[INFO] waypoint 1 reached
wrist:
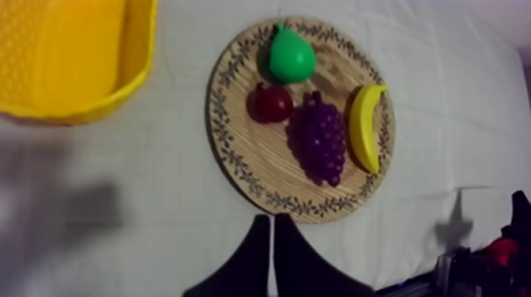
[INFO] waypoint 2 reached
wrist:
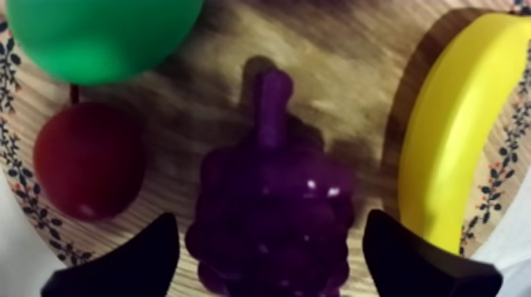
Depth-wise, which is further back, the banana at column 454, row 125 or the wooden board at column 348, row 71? The wooden board
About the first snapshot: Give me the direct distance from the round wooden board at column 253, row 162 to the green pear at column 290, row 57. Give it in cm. 15.0 centimeters
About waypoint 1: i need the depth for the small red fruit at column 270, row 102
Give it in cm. 39.1 centimeters
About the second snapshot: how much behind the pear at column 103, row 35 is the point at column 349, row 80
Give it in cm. 6.3 centimeters
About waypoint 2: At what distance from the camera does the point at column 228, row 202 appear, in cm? 10.6 centimeters
